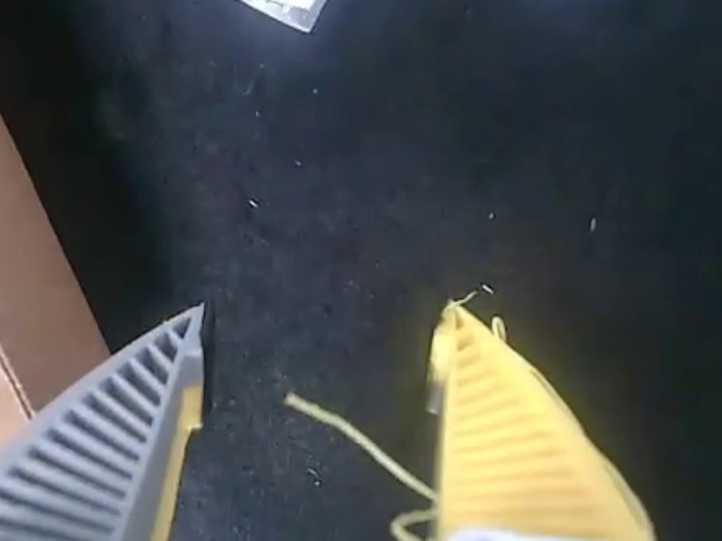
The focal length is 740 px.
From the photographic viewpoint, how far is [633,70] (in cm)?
17.0

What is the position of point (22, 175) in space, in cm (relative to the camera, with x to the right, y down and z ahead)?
(-7.8, -2.2, 16.3)

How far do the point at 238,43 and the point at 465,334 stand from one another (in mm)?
84

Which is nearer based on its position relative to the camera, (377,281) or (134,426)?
(134,426)

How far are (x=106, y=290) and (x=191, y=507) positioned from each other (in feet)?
0.21

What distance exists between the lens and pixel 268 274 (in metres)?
0.18

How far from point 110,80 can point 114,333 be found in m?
0.06

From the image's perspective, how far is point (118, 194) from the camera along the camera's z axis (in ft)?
0.56

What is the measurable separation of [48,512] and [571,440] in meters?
0.07

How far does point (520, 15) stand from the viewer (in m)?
0.17

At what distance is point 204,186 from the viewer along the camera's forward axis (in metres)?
0.17

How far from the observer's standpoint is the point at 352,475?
197mm

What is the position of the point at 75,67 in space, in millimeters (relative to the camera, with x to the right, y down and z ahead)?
(-65, -46, 162)

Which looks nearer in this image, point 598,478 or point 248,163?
point 598,478

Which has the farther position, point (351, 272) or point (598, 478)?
point (351, 272)

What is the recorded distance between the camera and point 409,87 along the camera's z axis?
0.17 metres

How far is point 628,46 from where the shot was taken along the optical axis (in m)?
0.17

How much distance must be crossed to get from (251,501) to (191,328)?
9.2 cm

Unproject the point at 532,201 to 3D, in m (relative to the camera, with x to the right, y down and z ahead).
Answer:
(0.040, -0.016, 0.177)

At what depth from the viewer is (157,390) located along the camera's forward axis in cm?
10.7

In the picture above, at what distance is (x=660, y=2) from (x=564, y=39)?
22 mm
